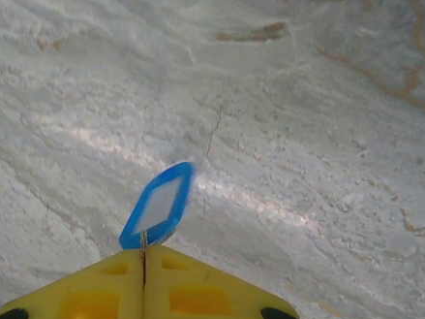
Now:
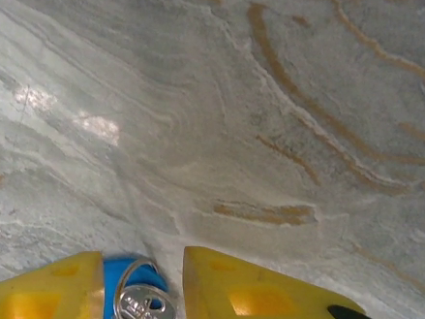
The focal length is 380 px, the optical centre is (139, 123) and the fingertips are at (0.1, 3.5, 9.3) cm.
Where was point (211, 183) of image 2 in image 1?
[213, 16]
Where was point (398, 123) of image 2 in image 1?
out of view
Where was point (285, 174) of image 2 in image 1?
out of view
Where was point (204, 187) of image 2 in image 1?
[209, 20]
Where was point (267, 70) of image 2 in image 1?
out of view
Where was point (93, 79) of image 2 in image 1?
out of view
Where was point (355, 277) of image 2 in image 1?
[322, 77]
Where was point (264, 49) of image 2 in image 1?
out of view
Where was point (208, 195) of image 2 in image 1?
[212, 26]
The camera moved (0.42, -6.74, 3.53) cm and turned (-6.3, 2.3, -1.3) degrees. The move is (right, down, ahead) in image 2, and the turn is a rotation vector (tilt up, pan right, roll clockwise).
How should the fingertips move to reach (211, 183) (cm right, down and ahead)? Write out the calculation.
Same point in image 1: (213, 16)
Lens distortion: small
With the camera's turn undone = (213, 16) rotated by (6.3, -2.3, 1.3) degrees = (203, -28)
Disparity in y = -28 - 183 = -211 px
Pixels from centre = -28 - 123 = -151 px
Depth = (focal length * move down - pixels from centre * move ahead) / disparity = (380 * (-6.74) - (-151) * 3.53) / (-211) = (-2561.2 - (-533.03)) / (-211) = -2028.17 / (-211) = 9.6 cm
Right of the camera = (x - centre x) * depth / focal length = (211 - 139) * 9.6 / 380 = 1.8 cm
Down from the camera = (y - centre y) * depth / focal length = (183 - 123) * 9.6 / 380 = 1.5 cm
From the fingertips = (right, down, depth) - fingertips = (1.8, 1.5, 9.6) - (0.1, 3.5, 9.3) = (1.7, -2.0, 0.3) cm
If I closed now, would that point be between the fingertips? maybe
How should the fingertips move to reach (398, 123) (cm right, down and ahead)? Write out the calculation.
Same point in image 1: out of view, so can't triangulate
Depth ≈ 7.9 cm
Right of the camera = (x - centre x) * depth / focal length = (398 - 139) * 7.9 / 380 = 5.4 cm
Down from the camera = (y - centre y) * depth / focal length = (123 - 123) * 7.9 / 380 = 0.0 cm
From the fingertips = (right, down, depth) - fingertips = (5.4, 0.0, 7.9) - (0.1, 3.5, 9.3) = (5.3, -3.5, -1.4) cm
If I closed now, would that point be between the fingertips? no
